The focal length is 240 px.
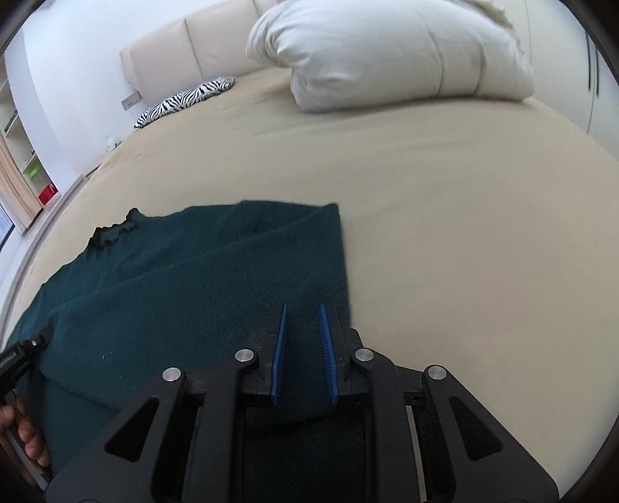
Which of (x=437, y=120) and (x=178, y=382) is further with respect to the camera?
(x=437, y=120)

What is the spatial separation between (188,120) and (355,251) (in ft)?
2.60

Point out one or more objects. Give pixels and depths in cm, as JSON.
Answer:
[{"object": "beige bed", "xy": [464, 232], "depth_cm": 17.5}]

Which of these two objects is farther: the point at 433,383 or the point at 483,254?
the point at 483,254

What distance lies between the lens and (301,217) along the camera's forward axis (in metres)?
0.21

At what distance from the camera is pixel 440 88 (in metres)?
0.29

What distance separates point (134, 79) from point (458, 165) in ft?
6.26

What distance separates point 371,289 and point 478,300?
0.08 m

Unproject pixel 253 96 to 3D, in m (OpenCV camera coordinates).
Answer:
(-0.161, -0.513, 0.663)

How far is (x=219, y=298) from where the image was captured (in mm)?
176

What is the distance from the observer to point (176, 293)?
0.19 metres

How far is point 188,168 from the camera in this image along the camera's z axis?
0.37 meters

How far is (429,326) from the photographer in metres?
0.14

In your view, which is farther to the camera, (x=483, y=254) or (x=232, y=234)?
(x=232, y=234)

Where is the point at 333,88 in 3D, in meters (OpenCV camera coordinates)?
(0.044, -0.232, 0.284)

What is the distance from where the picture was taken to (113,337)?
16.9 centimetres

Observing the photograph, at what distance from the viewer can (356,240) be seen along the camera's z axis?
7.67 inches

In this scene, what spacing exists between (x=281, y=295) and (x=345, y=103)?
31.4 cm
